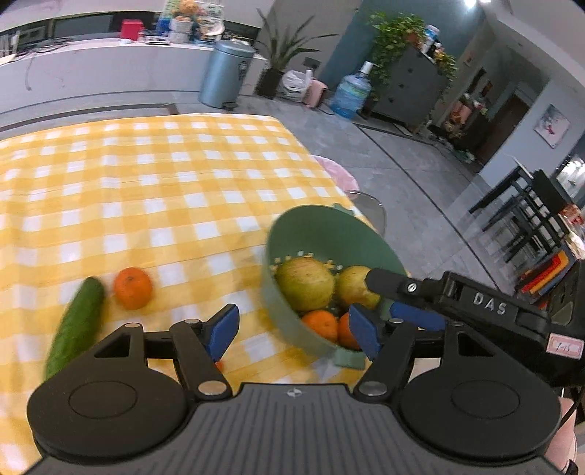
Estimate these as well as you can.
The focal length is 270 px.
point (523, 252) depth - 256.4 centimetres
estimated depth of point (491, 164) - 323.2 centimetres
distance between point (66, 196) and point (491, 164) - 459.6 centimetres
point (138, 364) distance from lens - 6.4 centimetres
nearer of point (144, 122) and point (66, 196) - point (66, 196)
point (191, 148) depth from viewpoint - 44.4 centimetres
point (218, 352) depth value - 10.8 centimetres
